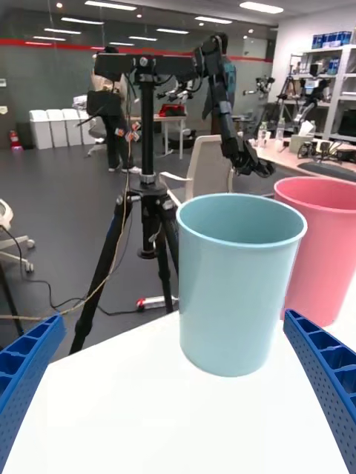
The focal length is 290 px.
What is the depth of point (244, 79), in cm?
727.3
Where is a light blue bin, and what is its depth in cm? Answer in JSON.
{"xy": [238, 284], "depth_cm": 33.3}
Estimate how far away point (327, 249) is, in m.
0.426
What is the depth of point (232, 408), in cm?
37.8
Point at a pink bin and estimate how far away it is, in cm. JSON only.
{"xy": [325, 249], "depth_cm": 42.7}
